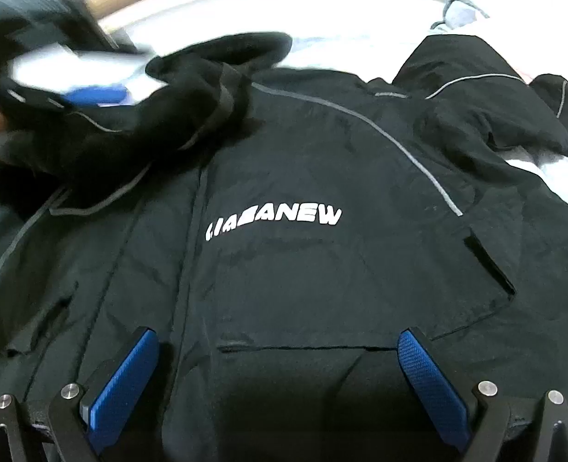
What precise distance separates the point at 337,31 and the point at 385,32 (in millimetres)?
151

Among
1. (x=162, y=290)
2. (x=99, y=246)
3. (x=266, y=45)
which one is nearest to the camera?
(x=162, y=290)

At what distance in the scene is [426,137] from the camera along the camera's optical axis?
0.668 feet

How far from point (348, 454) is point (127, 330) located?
113mm

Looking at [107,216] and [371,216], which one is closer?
[371,216]

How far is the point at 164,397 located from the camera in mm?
96

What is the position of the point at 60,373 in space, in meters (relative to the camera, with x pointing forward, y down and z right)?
(0.095, 0.070, -0.113)

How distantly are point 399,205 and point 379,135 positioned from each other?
0.289 feet

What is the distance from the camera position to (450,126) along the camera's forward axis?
0.18m

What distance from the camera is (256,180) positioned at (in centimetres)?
17.0

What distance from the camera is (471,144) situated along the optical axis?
6.63 inches

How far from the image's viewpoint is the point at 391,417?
0.08 metres

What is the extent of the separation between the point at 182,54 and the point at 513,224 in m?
0.58

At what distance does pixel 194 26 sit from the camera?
72.4cm

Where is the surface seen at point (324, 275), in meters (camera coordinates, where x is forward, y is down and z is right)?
(0.116, 0.019, 0.017)

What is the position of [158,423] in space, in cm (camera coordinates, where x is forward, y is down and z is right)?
(8.6, 7.7, -5.1)

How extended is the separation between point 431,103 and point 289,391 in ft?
0.85

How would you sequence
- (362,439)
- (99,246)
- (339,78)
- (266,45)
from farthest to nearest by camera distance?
(266,45)
(339,78)
(99,246)
(362,439)

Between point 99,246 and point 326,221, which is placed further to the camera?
point 99,246

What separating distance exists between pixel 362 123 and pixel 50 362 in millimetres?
283

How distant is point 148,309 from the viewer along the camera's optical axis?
5.06 inches

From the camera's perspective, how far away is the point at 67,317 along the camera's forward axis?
0.12m

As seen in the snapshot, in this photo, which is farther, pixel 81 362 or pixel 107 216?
pixel 107 216
